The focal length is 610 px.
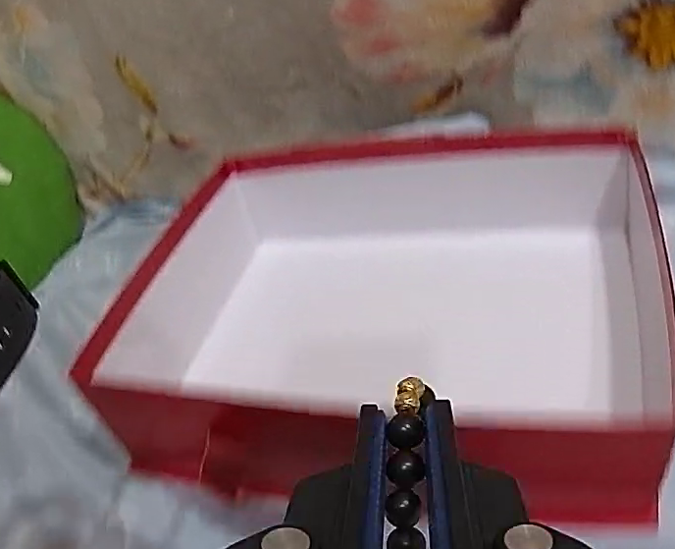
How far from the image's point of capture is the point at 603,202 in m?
0.419

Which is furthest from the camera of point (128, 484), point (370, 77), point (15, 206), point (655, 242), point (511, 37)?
point (15, 206)

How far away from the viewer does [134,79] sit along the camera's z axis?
558mm

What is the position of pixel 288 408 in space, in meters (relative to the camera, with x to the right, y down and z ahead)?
(-0.023, 0.060, 0.271)

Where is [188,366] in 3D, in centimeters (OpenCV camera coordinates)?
(-11.1, 6.8, 44.2)

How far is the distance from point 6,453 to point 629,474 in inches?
16.95

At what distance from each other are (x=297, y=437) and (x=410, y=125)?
0.334 metres

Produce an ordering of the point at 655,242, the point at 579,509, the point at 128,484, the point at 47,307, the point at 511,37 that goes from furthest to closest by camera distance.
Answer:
1. the point at 47,307
2. the point at 511,37
3. the point at 128,484
4. the point at 655,242
5. the point at 579,509

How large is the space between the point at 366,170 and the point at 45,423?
323 millimetres

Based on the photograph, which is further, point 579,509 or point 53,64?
point 53,64

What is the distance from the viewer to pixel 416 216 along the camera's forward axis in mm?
480

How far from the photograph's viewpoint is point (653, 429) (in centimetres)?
21.3

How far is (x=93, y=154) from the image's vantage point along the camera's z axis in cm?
64.9

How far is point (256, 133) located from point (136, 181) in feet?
0.571

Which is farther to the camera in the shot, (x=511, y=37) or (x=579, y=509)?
(x=511, y=37)

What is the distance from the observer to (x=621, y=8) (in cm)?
39.4

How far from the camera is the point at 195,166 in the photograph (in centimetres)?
62.2

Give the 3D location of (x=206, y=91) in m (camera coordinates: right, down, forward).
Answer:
(-0.127, -0.172, 0.553)

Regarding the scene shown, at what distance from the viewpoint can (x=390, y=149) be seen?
44.8 cm

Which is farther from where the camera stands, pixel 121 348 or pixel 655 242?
pixel 121 348

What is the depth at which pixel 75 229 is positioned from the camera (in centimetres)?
68.6

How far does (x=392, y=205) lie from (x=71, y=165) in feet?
1.396

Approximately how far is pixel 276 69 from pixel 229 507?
0.367 metres
